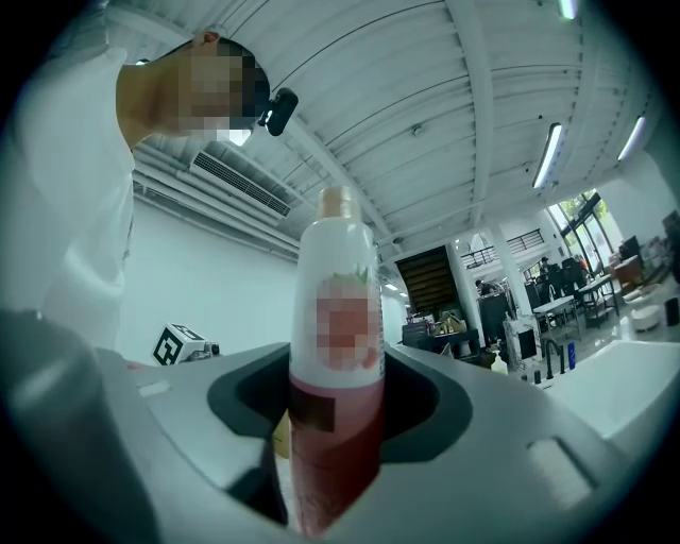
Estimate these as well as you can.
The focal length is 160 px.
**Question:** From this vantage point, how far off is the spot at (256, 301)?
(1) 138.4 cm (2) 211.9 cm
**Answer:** 2

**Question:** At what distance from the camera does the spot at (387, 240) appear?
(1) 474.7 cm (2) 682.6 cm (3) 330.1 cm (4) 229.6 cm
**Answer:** 3

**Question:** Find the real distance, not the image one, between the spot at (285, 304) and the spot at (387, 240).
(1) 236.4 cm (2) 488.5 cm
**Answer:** 1

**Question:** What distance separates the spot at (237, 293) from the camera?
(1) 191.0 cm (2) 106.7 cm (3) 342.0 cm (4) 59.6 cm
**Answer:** 1

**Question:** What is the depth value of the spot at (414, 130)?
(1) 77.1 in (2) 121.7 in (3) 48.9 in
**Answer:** 3

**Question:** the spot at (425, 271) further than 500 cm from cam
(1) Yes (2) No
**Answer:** 2

